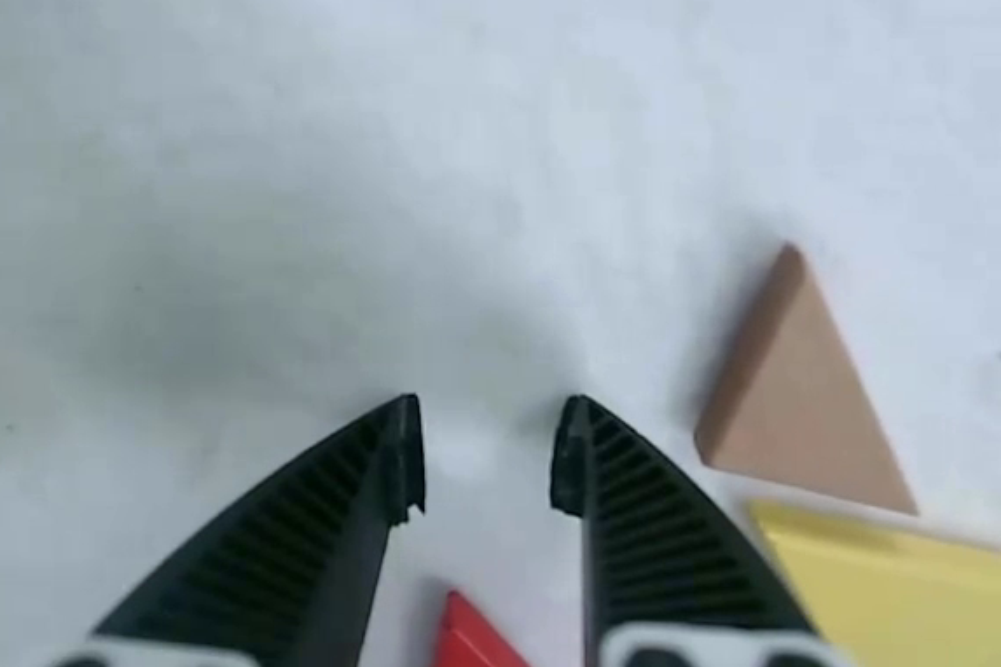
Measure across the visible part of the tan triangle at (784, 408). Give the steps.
Actual size ≈ 2.5 cm
Endpoints: (696, 449), (858, 376)
Size in the image = √((858 − 696)² + (449 − 376)²) = 178 px
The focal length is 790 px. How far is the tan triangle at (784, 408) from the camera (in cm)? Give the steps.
Distance from the camera = focal length × actual size ÷ size in the image = 790 × 2.5 ÷ 178 = 11.1 cm
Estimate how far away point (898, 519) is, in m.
0.126
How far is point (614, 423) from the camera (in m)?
0.113
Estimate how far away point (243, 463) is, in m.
0.131
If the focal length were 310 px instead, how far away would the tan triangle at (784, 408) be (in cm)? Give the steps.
Distance from the camera = focal length × actual size ÷ size in the image = 310 × 2.5 ÷ 178 = 4.4 cm
